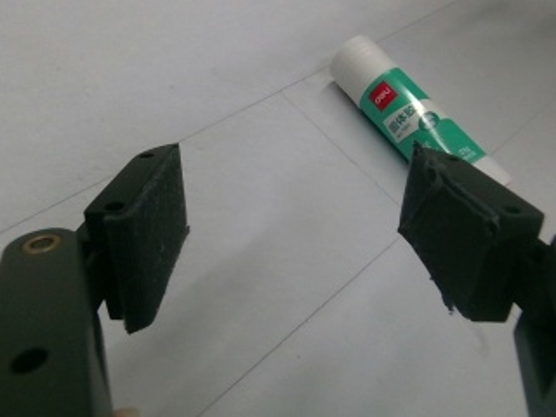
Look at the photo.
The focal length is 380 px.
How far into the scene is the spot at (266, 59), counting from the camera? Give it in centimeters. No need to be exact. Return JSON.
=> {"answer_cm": 20}
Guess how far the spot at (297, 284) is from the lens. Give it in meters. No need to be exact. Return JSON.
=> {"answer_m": 0.14}
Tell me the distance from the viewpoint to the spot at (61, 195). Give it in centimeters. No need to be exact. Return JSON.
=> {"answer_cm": 14}
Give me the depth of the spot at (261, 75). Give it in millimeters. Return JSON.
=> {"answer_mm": 194}
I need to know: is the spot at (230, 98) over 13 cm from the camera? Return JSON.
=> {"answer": true}
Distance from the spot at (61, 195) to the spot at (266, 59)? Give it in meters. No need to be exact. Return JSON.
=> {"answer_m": 0.12}
